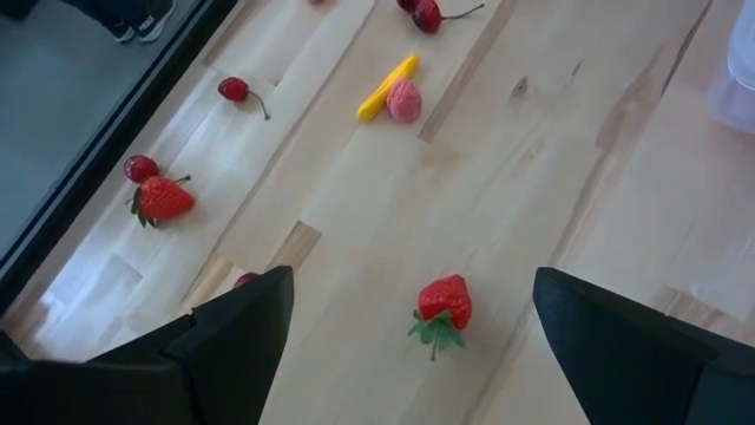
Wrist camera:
> Say whether the seeded strawberry at [445, 303] is less than 8 cm from the pincer tips.
no
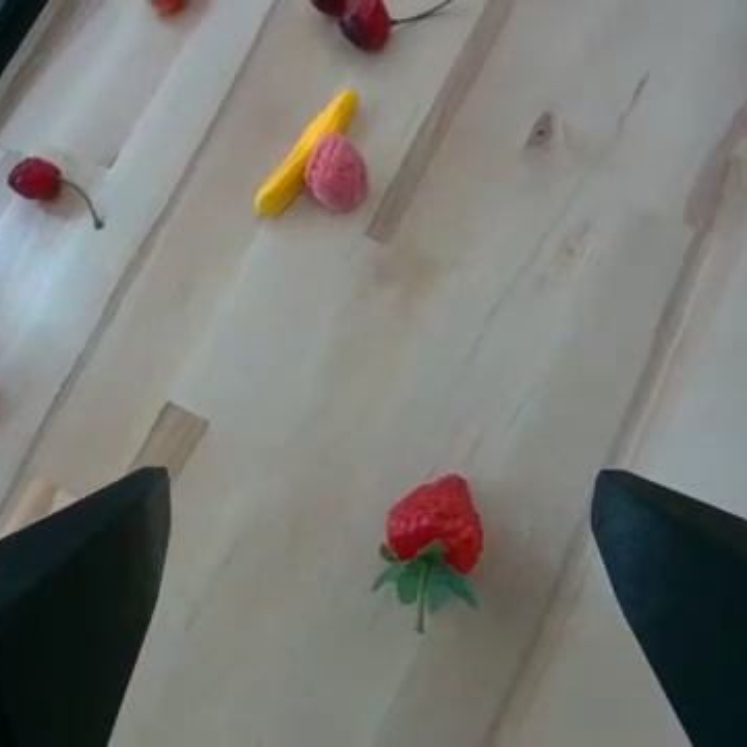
> Say whether the red strawberry at [436, 528] is less than 20 cm from the pincer tips.
yes
